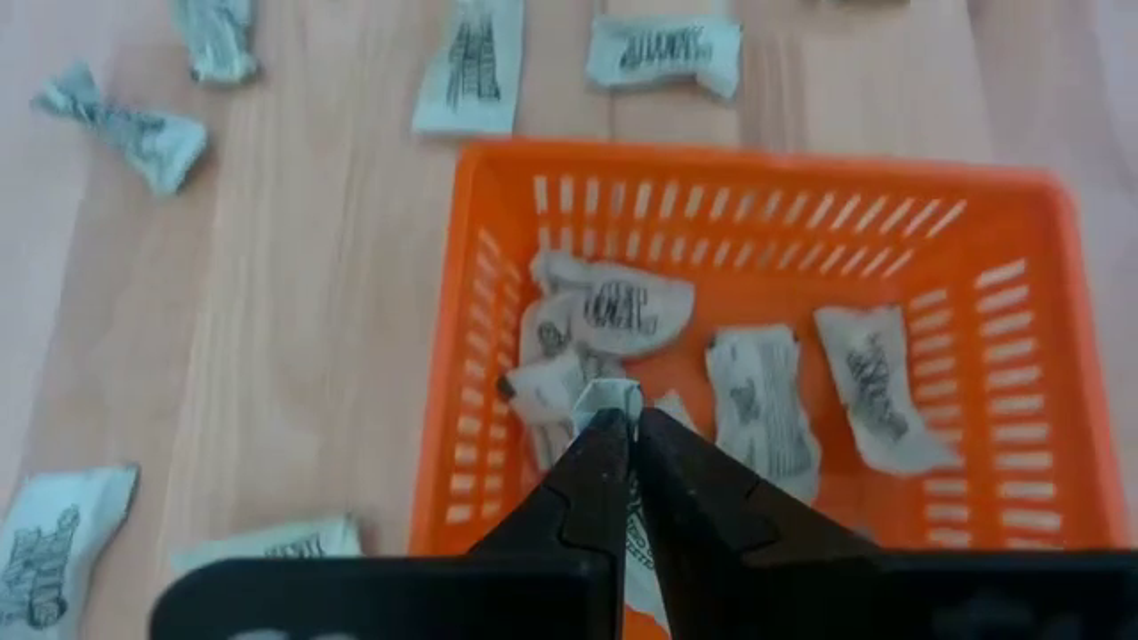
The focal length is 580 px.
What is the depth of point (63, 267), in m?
0.20
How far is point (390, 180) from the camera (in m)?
0.20
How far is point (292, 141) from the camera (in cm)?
20.9
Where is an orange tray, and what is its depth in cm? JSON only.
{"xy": [1014, 240], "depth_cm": 14.8}
